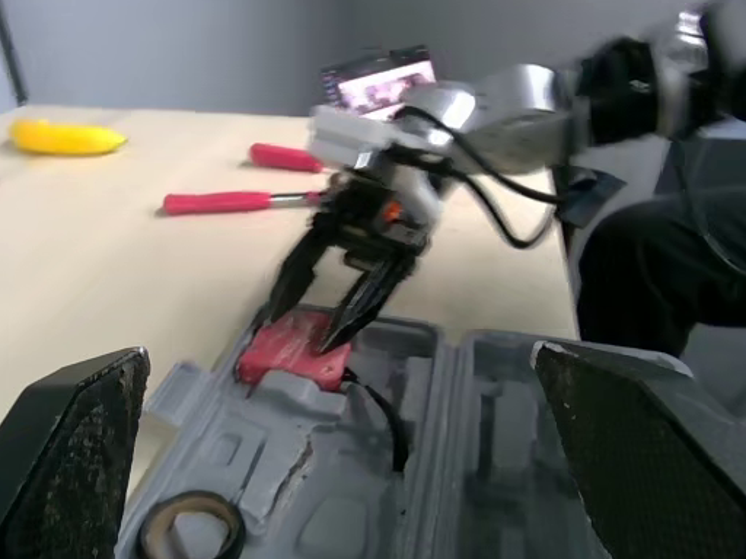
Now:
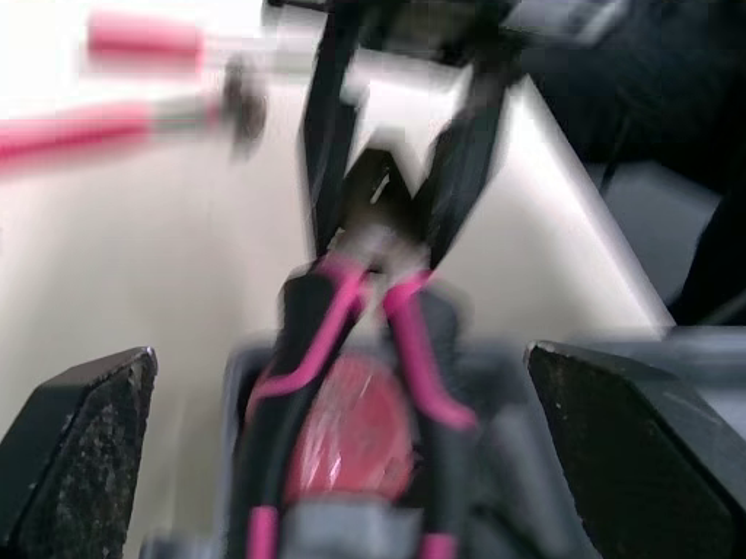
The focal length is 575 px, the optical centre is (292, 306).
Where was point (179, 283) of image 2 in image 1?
[253, 281]
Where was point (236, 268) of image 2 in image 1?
hidden
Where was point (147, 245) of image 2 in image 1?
[242, 261]
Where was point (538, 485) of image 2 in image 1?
[415, 393]
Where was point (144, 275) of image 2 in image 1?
[234, 275]
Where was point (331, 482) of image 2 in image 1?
[288, 367]
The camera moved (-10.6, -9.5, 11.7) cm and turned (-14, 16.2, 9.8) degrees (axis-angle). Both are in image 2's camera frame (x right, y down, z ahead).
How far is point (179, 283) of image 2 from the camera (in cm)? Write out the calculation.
Match in image 1: (253, 281)
Lens distortion: small
Without the rotation = (253, 281) rotated by (14, -16.2, -9.8) degrees = (59, 152)
Shift in y = 152 - 283 = -131 px
Pixels from centre = 152 - 306 = -154 px
Depth = (focal length × move down - pixels from centre × move ahead) / shift = (575 × (-9.5) - (-154) × 11.7) / (-131) = (-5462.5 - (-1801.8)) / (-131) = -3660.7 / (-131) = 27.9 cm
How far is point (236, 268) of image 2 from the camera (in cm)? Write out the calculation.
Match in image 1: hidden, so can't triangulate
Depth ≈ 28.5 cm
